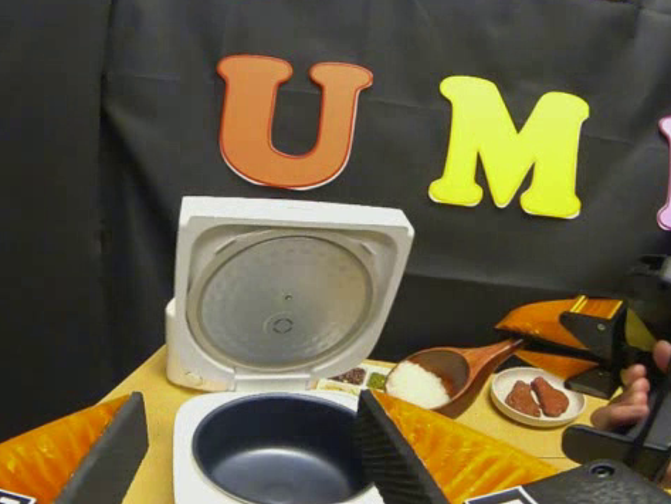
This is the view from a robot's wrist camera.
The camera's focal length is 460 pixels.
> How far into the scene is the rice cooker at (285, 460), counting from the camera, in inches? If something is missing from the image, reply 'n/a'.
19.6
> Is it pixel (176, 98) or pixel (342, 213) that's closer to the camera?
pixel (342, 213)
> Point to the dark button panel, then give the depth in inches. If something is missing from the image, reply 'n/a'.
n/a
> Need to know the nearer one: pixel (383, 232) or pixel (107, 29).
pixel (383, 232)
